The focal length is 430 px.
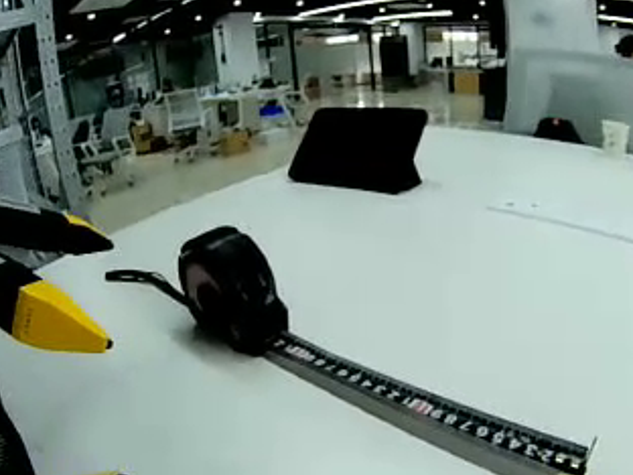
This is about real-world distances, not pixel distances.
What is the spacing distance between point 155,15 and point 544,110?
549.7cm

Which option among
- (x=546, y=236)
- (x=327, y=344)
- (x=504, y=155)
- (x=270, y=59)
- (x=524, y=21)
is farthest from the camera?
(x=270, y=59)

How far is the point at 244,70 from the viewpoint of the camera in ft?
16.703

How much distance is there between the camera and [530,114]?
1120 millimetres

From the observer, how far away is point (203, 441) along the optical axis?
0.227 meters

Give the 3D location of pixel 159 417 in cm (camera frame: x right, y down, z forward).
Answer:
(-10.3, 11.4, 24.7)

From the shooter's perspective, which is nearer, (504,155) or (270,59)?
(504,155)

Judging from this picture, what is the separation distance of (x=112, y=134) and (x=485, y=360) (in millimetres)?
5039

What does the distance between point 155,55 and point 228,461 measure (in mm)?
5850

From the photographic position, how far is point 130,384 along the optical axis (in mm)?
278

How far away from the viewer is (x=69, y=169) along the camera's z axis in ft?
3.191

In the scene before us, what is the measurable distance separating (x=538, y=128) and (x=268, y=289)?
3.432 ft

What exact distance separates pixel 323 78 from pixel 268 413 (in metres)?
5.045

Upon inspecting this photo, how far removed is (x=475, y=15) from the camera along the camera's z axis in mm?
4693

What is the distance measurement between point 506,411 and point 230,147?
173.98 inches

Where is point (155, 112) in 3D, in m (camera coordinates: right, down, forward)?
(-1.901, -1.487, 4.685)

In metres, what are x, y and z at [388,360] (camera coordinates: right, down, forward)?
(0.048, 0.082, 0.276)

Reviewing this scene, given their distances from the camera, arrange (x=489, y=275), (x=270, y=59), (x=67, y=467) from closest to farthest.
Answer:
(x=67, y=467) < (x=489, y=275) < (x=270, y=59)

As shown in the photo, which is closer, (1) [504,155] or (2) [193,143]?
(1) [504,155]

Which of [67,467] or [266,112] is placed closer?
[67,467]

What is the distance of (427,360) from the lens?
0.272 meters

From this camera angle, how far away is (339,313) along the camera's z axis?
1.092ft

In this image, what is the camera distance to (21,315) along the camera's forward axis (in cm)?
15.7
